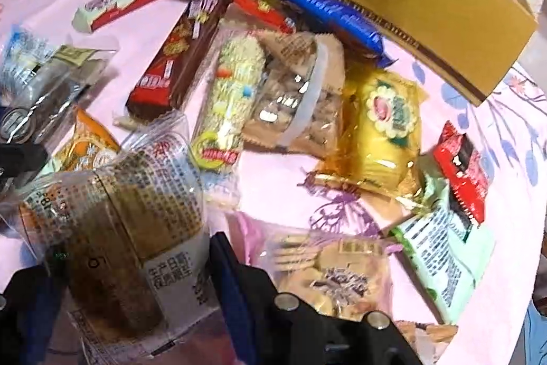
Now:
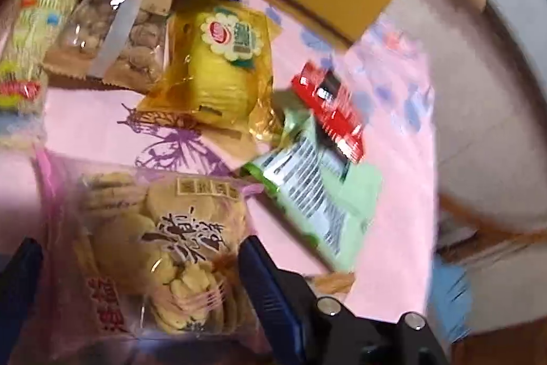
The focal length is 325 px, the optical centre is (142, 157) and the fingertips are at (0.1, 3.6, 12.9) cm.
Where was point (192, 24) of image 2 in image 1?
[358, 97]
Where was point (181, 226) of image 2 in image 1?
[339, 277]
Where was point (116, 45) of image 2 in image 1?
[302, 122]
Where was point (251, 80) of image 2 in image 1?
[404, 156]
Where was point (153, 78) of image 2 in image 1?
[327, 148]
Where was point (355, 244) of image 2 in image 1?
[464, 299]
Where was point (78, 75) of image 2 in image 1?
[270, 144]
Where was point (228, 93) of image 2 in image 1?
[386, 169]
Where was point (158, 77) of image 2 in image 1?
[330, 147]
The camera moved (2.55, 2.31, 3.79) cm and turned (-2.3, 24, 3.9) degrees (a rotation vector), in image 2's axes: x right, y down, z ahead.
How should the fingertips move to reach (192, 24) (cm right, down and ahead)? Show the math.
Same point in image 1: (358, 97)
Lens distortion: large, but it has little effect on this depth
Corrected for the turn = (358, 97) rotated by (2.3, -24, -3.9) degrees = (194, 85)
Disparity in y = 85 - 24 = 61 px
Pixels from centre = 85 - 157 = -72 px
Depth = (focal length * move down - pixels from centre * move ahead) / disparity = (325 * 2.31 - (-72) * 3.79) / 61 = (750.75 - (-272.88)) / 61 = 1023.63 / 61 = 16.8 cm
Right of the camera ≈ 2.7 cm
Down from the camera ≈ -7.3 cm
From the fingertips = (right, down, depth) - fingertips = (2.7, -7.3, 16.8) - (0.1, 3.6, 12.9) = (2.6, -10.9, 3.9) cm
Between the fingers? no
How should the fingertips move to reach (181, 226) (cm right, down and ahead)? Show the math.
Same point in image 1: (339, 277)
Lens distortion: too large to triangulate
Depth ≈ 11.5 cm
Right of the camera = (x - centre x) * depth / focal length = (181 - 142) * 11.5 / 325 = 1.4 cm
Down from the camera = (y - centre y) * depth / focal length = (226 - 157) * 11.5 / 325 = 2.4 cm
From the fingertips = (right, down, depth) - fingertips = (1.4, 2.4, 11.5) - (0.1, 3.6, 12.9) = (1.3, -1.2, -1.4) cm
Between the fingers? maybe
